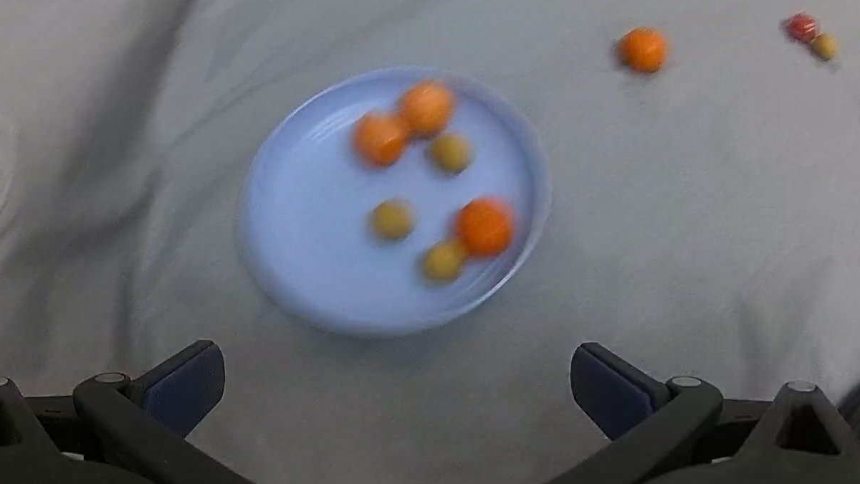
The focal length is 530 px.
(1) Would the blue plate near column 314, row 254 slide through a gap that the orange near column 486, row 222 only barely fits through?
A: yes
B: no
Solution: B
(2) Which is less likely to get stuck when fed through a small hole, the orange near column 486, row 222 or the blue plate near column 314, row 254?
A: the blue plate
B: the orange
Solution: B
